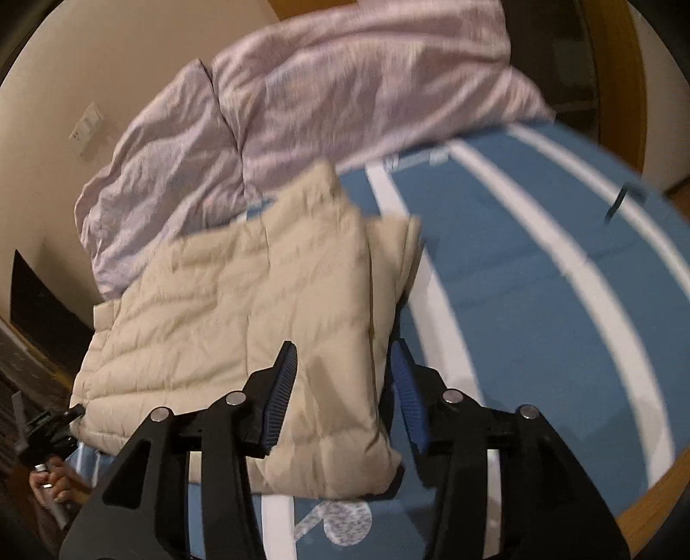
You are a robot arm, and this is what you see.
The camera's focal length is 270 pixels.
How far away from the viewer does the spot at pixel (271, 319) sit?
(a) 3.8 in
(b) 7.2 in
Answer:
b
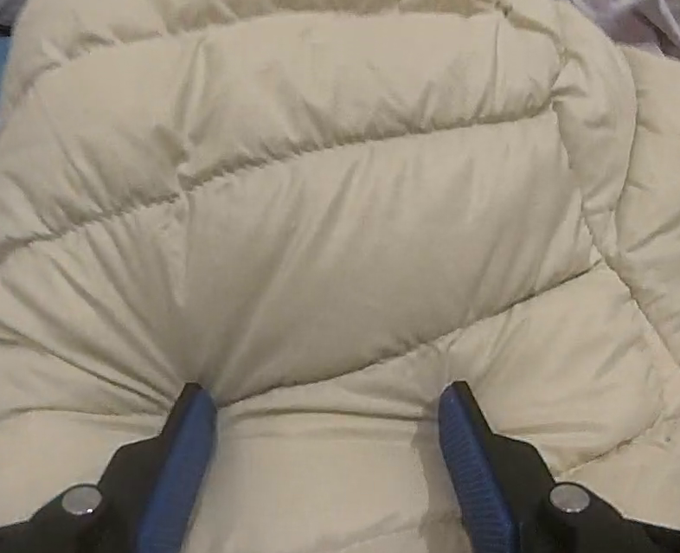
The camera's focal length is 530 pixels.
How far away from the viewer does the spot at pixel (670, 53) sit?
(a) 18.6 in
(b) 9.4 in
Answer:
a
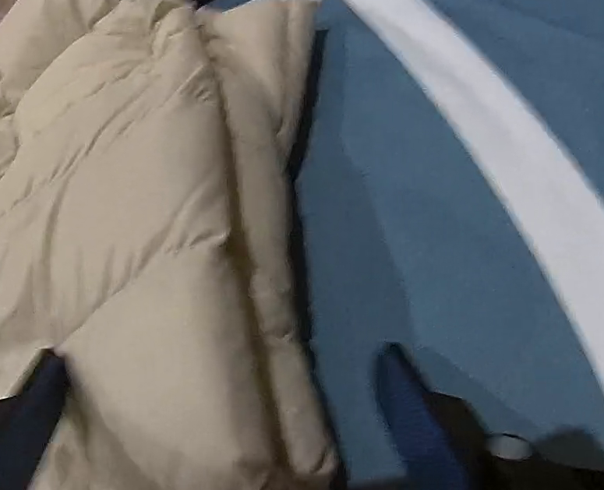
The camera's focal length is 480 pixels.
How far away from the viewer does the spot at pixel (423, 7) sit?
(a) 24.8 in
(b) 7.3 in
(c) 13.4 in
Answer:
b
